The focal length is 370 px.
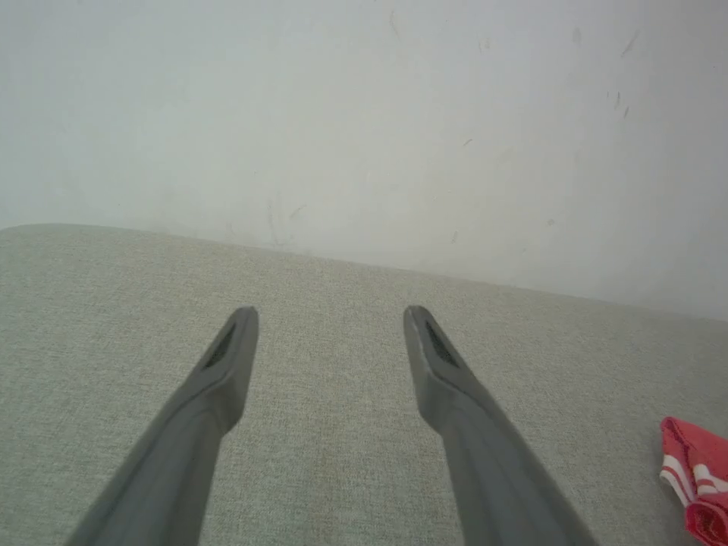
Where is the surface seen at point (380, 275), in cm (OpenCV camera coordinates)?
(1.7, 0.3, 39.7)

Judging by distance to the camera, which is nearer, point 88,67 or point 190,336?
point 190,336

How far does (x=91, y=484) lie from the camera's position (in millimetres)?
159

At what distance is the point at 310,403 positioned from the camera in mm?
220

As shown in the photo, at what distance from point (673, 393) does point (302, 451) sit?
31.0cm

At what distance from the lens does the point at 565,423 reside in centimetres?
24.8

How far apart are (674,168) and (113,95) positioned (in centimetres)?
71.4

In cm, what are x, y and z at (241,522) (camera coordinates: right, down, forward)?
(-5.6, 11.4, 15.9)

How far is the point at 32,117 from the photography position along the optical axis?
43.4cm

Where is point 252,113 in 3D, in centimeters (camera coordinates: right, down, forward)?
(-13.5, -19.4, 44.8)

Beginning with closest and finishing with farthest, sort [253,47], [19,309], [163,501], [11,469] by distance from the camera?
[163,501]
[11,469]
[19,309]
[253,47]

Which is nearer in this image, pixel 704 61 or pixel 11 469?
pixel 11 469

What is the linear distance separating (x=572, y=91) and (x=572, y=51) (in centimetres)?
4.2

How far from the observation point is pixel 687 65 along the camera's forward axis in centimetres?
42.9

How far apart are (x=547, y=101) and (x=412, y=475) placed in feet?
1.462

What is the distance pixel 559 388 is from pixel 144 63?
0.536 m

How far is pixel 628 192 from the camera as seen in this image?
508 millimetres

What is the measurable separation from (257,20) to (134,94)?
6.82 inches

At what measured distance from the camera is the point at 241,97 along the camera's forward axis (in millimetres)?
438

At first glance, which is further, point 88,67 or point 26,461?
point 88,67

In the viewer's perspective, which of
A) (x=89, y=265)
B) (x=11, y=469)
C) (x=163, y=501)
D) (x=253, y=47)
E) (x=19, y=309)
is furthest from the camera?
(x=253, y=47)

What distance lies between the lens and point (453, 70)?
1.405 feet

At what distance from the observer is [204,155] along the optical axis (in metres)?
0.473
